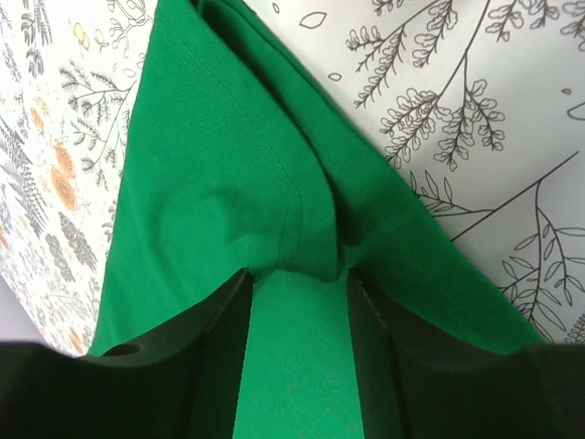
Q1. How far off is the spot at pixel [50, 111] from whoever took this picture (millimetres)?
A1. 278

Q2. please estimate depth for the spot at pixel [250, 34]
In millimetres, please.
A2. 130

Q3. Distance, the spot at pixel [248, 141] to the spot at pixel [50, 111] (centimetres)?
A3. 20.7

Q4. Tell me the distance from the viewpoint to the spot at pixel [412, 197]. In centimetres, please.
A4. 11.8

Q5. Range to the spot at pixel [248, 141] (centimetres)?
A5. 14.5

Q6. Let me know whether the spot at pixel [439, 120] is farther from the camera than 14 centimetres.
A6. no

